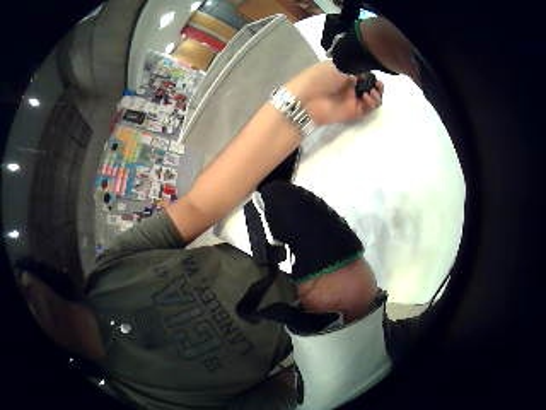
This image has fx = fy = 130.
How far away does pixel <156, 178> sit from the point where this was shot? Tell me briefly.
Pixel <156, 178> appears at a camera distance of 1.88 m.
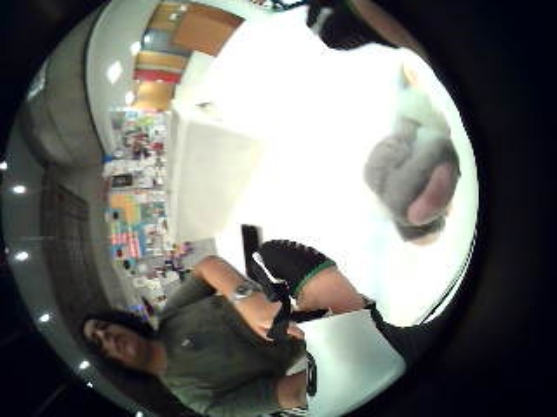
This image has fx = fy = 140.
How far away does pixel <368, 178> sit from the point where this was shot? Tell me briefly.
Pixel <368, 178> appears at a camera distance of 0.12 m.
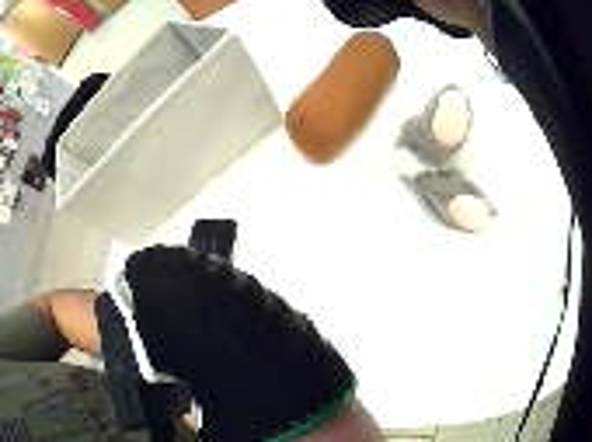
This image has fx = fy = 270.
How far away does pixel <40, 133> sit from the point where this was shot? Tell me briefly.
Pixel <40, 133> appears at a camera distance of 1.90 m.
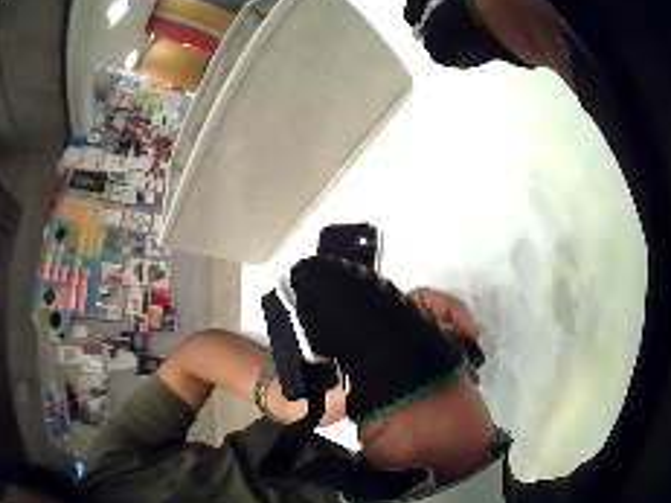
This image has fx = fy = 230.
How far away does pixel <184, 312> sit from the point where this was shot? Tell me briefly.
Pixel <184, 312> appears at a camera distance of 1.81 m.
